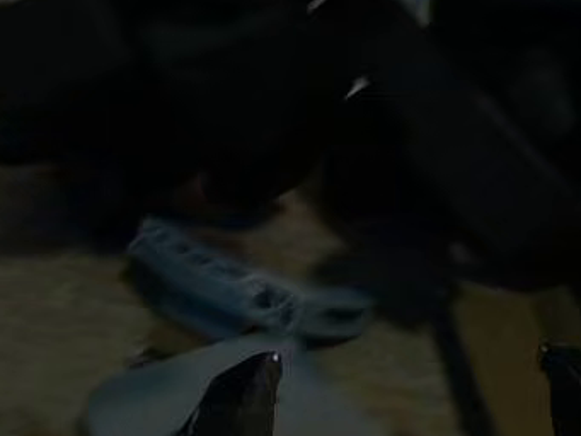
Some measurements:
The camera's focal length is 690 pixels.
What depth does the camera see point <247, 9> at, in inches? 5.1
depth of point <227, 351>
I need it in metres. 0.141
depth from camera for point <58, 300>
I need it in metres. 0.161
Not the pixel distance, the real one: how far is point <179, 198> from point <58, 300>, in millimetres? 39
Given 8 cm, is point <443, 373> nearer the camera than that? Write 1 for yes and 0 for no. 0
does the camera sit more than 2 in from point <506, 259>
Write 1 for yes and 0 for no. 1
